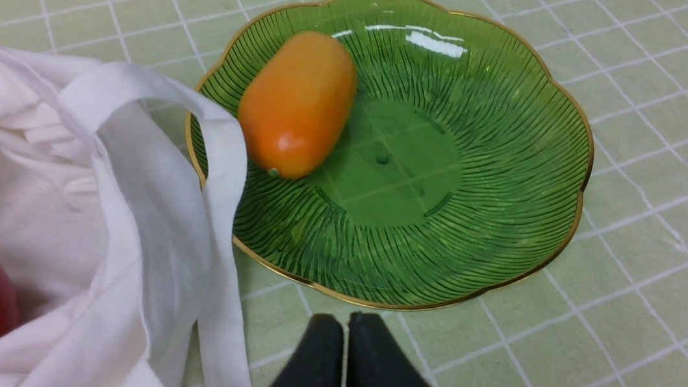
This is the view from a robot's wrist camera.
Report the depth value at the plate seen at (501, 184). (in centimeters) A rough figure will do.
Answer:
Its depth is about 39 cm.
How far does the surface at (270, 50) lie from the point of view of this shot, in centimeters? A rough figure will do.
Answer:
41 cm.
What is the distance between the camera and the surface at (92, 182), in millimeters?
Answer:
That's 353 mm.
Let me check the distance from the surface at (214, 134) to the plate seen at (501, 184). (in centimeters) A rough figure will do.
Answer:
Roughly 19 cm.
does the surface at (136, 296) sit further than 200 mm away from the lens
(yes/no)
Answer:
yes
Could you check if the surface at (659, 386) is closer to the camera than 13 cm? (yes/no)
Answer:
no
